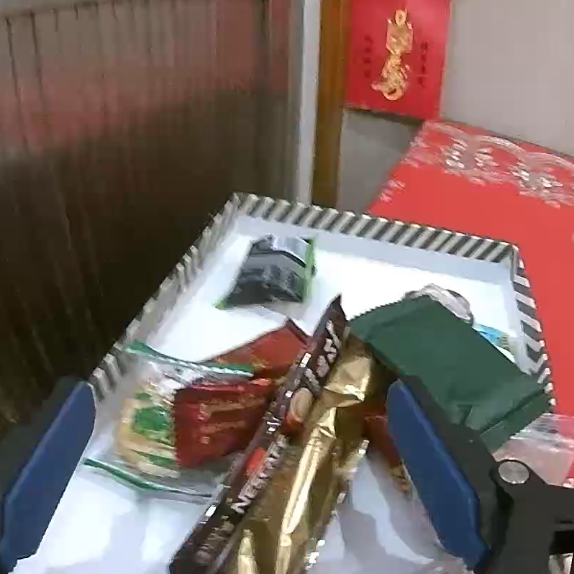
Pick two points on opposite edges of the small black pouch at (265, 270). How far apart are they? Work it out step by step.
True span ≈ 4.8 cm
Opposite edges: (265, 236), (265, 306)
Span in the image = 306 - 236 = 70 px
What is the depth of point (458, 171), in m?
0.503
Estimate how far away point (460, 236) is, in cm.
30.0
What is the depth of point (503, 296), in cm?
29.0
